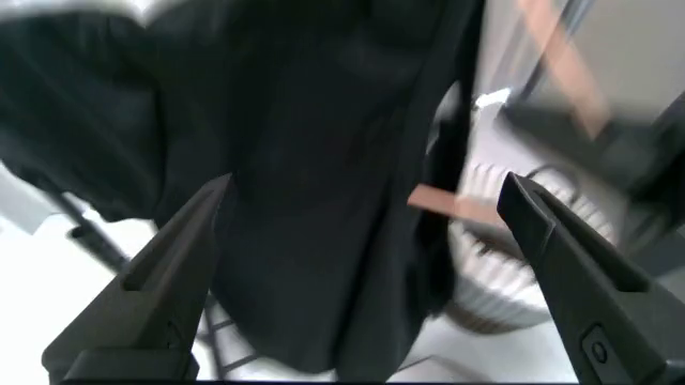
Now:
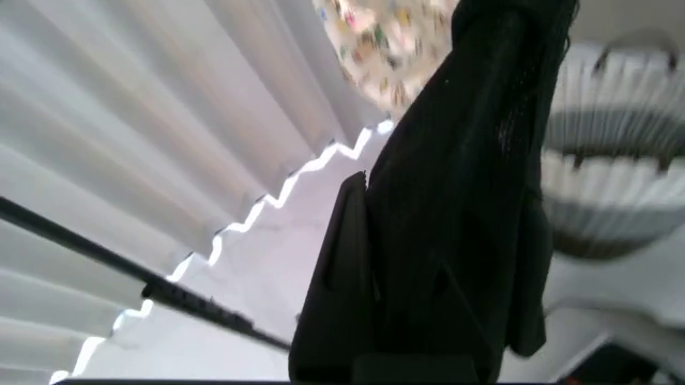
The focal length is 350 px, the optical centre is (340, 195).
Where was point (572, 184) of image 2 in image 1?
[473, 264]
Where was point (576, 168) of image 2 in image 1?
[481, 253]
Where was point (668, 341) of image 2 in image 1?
out of view
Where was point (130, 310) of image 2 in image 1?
[22, 232]
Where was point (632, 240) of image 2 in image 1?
[501, 323]
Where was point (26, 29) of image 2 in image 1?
out of view
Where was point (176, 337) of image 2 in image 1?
[65, 276]
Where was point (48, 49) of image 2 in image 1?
out of view
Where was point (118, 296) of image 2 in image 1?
[14, 214]
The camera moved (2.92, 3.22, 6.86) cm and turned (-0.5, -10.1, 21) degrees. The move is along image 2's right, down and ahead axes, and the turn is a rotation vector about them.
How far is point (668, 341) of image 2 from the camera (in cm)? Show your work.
Same point in image 1: out of view, so can't triangulate
Estimated depth: about 66.4 cm
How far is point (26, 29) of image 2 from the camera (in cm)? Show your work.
Same point in image 1: out of view, so can't triangulate
Estimated depth: about 78.6 cm
